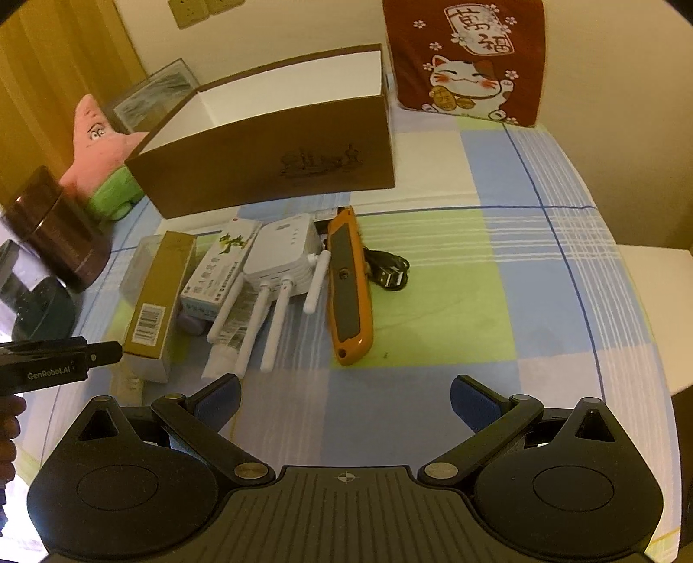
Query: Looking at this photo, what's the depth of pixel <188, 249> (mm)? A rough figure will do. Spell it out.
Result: two hundred ninety-six millimetres
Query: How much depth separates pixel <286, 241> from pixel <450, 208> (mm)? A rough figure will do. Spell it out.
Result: forty-six millimetres
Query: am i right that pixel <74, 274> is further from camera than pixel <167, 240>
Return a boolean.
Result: true
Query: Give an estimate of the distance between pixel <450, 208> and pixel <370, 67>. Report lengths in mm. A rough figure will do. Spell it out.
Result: two hundred ninety-eight millimetres
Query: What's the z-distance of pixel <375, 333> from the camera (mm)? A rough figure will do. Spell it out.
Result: two hundred sixty-three millimetres
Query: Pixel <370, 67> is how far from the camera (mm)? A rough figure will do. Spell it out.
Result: four hundred twenty millimetres
